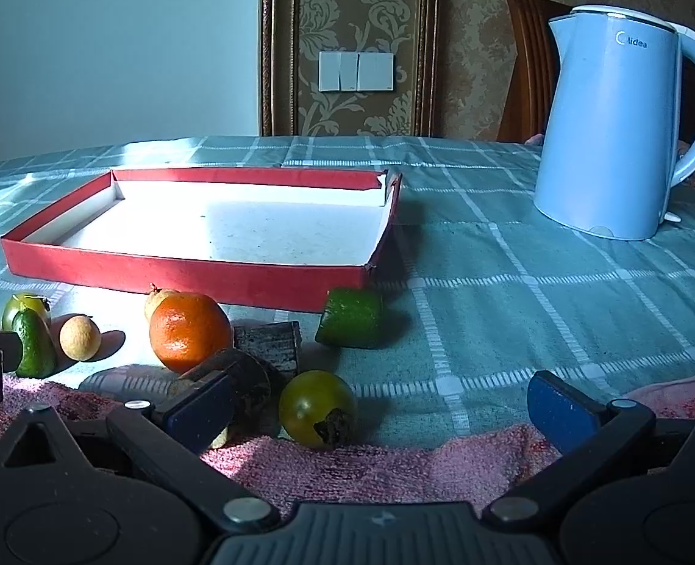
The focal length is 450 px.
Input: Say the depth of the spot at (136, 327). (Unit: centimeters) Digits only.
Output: 26.6
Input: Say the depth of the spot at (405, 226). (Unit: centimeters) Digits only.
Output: 40.9
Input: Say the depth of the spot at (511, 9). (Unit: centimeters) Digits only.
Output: 96.9
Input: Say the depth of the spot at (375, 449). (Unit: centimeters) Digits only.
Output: 18.2
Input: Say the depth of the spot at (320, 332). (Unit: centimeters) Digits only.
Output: 24.9
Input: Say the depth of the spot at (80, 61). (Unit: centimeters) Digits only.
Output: 79.0
